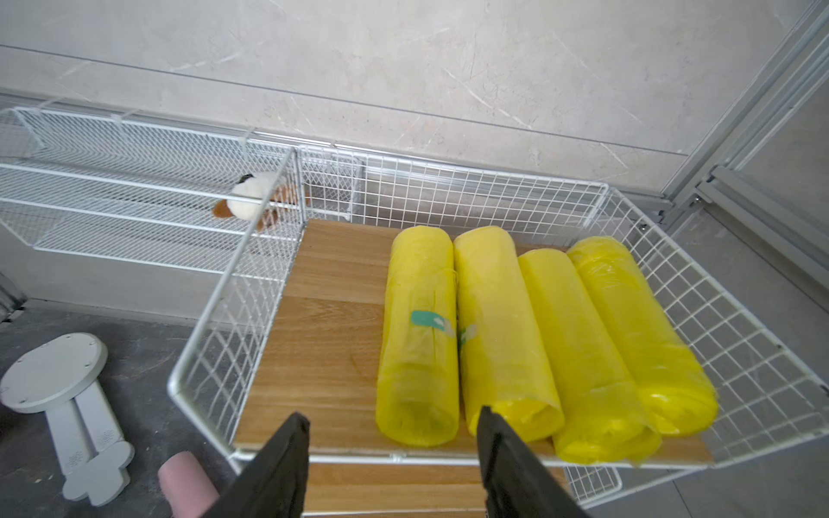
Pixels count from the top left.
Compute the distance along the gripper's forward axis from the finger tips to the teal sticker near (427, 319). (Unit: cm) about 7.1 cm
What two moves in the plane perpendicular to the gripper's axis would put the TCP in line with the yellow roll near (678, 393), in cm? right: 15.2 cm, then down: 4.3 cm
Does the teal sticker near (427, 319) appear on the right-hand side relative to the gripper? yes
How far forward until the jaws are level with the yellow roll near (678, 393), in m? about 0.050 m
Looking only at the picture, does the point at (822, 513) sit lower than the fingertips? yes
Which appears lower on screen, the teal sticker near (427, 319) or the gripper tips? the gripper tips
